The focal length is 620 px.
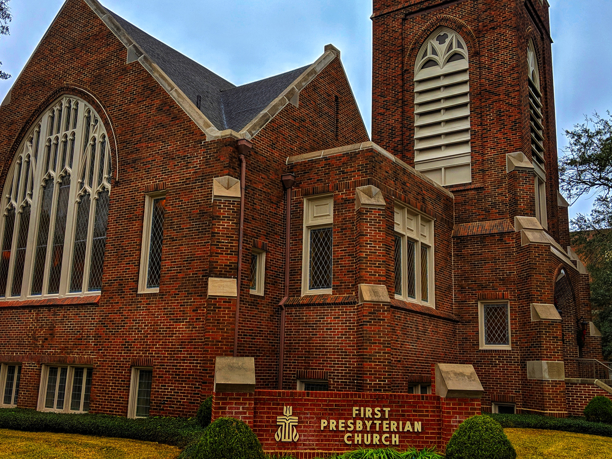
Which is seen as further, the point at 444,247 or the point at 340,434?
the point at 444,247

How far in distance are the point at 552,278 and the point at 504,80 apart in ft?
21.5

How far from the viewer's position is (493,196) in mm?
19000

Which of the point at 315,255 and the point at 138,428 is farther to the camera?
the point at 315,255

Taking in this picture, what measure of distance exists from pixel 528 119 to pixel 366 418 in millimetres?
13123

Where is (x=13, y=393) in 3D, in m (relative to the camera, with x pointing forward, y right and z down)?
(17.17, -8.12, 4.54)

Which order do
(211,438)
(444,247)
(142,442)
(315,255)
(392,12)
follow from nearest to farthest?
1. (211,438)
2. (142,442)
3. (315,255)
4. (444,247)
5. (392,12)

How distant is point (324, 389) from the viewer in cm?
1442

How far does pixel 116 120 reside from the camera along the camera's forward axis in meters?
16.9

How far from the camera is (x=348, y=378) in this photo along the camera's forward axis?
45.0 ft

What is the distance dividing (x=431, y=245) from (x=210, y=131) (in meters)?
6.97

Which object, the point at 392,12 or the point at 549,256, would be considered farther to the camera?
the point at 392,12

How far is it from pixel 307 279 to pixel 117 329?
4.83 metres

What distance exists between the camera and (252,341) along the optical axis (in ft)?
46.8

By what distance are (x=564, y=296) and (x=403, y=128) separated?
7704mm

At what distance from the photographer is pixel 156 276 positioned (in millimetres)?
15125

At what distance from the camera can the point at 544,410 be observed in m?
16.6

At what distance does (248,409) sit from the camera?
33.3 feet

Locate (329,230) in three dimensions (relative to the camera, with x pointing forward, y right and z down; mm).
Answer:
(15309, 584, 25)

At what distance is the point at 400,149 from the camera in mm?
21637

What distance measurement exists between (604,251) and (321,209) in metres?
16.0

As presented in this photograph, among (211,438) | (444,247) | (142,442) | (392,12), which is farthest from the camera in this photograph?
(392,12)

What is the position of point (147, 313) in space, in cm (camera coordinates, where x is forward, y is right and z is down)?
(1468, -375, 200)
